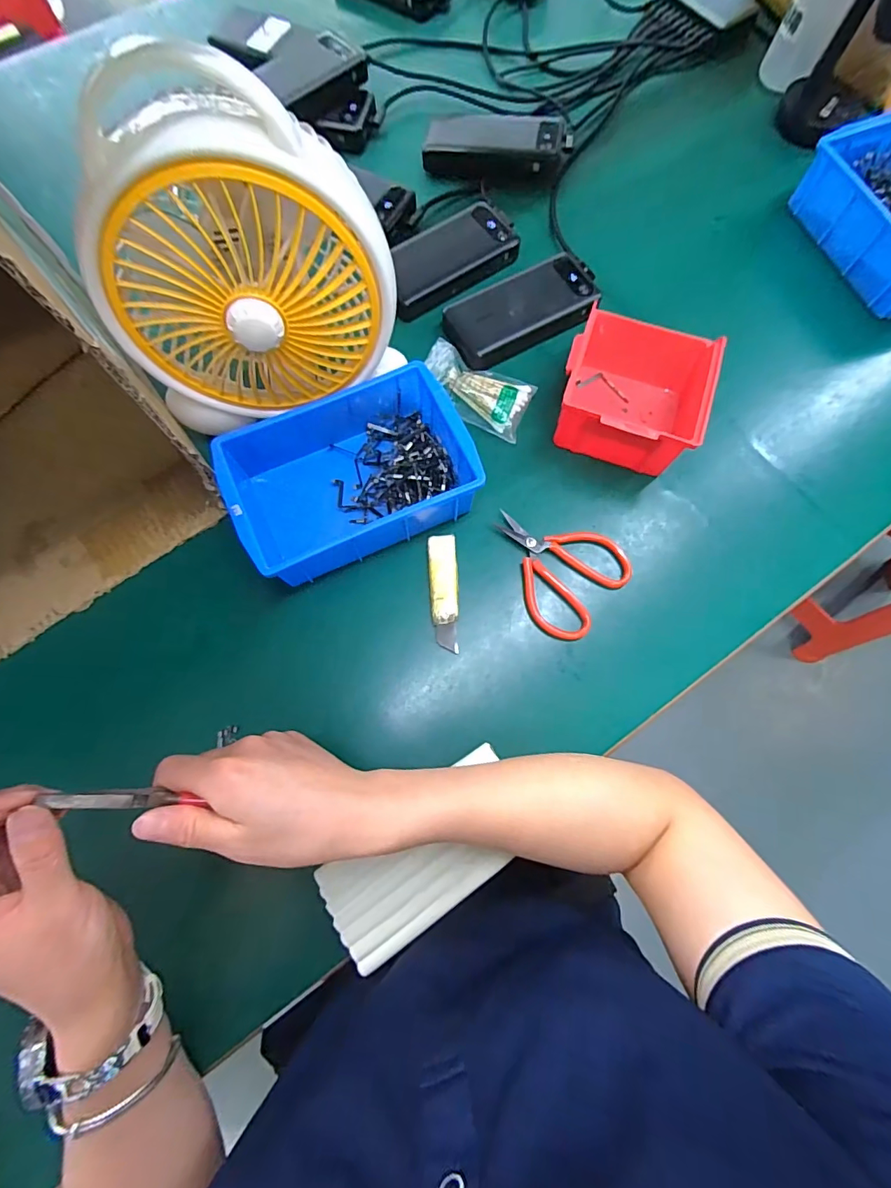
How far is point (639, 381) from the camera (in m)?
0.410
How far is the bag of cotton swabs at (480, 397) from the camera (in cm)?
46.0
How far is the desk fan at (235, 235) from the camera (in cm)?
35.9
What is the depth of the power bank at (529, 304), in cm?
48.6
